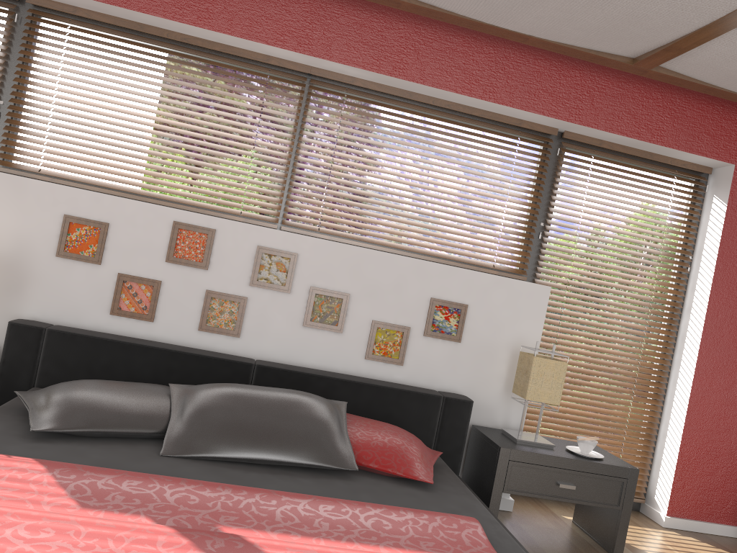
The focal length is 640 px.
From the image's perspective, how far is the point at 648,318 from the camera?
3.76 meters

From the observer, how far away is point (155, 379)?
2.87 metres

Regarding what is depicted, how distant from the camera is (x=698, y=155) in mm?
3603

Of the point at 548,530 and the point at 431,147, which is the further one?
the point at 431,147

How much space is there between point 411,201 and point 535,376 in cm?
116

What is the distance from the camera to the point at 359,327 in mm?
3208

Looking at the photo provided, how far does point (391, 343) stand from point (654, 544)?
1.71 metres

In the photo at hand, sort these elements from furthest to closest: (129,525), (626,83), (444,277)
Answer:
(626,83), (444,277), (129,525)

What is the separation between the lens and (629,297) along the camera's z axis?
12.5 ft

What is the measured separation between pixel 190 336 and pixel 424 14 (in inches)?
75.8

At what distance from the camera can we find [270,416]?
7.85 ft

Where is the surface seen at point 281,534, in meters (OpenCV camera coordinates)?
(-0.23, 0.69, 1.70)

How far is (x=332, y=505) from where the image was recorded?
1938mm

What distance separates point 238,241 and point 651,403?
8.46 feet

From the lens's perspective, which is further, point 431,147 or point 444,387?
point 431,147

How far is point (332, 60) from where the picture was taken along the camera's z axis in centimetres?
325

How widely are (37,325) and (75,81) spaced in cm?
126

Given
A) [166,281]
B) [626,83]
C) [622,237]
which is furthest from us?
[622,237]

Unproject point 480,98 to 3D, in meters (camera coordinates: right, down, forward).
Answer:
(0.59, -0.94, 3.38)

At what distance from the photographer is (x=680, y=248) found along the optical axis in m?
3.85

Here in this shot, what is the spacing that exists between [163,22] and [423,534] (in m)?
2.67

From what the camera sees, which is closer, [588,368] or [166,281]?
[166,281]

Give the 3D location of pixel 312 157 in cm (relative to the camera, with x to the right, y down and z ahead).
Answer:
(-30, -65, 348)
